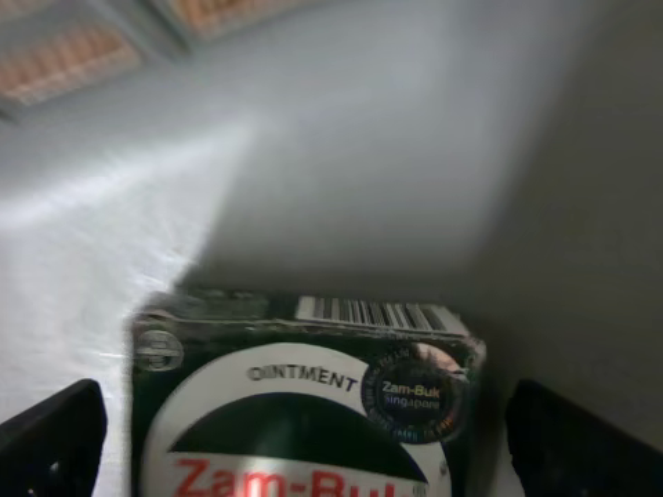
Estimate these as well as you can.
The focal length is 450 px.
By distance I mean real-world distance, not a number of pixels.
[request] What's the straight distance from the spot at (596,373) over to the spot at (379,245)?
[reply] The distance is about 0.055 m.
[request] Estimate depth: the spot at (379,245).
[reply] Somewhere near 0.098 m.
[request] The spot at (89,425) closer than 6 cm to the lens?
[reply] nope
